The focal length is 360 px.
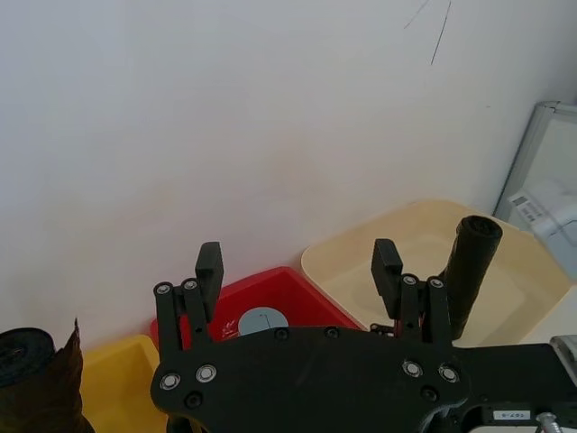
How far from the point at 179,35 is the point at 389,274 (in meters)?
0.24

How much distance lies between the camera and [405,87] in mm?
470

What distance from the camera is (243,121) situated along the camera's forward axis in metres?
0.34

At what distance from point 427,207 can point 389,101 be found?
25.9cm

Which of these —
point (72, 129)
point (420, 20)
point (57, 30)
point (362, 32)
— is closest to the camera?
point (57, 30)

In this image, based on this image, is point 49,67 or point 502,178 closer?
point 49,67

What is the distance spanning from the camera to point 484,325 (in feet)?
1.58

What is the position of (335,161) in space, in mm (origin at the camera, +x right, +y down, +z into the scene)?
(61, -71, 454)

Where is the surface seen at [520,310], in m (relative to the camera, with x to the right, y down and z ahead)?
(0.331, 0.132, 0.499)

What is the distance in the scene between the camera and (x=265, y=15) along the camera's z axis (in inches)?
12.06

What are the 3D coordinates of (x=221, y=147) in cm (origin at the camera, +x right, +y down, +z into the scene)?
(-6.3, -6.7, 33.9)

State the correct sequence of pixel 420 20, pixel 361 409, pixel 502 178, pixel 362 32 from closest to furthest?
pixel 361 409, pixel 362 32, pixel 420 20, pixel 502 178

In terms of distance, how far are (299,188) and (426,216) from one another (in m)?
0.33

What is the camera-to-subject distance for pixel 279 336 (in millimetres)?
116

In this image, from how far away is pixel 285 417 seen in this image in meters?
0.09

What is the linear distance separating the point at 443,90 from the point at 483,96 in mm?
139

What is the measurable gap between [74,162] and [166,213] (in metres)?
0.09

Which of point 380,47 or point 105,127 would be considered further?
point 380,47

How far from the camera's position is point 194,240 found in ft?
1.20

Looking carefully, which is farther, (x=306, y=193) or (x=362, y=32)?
(x=306, y=193)

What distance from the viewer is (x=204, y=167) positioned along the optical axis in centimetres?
33.7

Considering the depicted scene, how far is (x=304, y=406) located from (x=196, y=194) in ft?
0.90

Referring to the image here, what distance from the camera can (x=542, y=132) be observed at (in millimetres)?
805
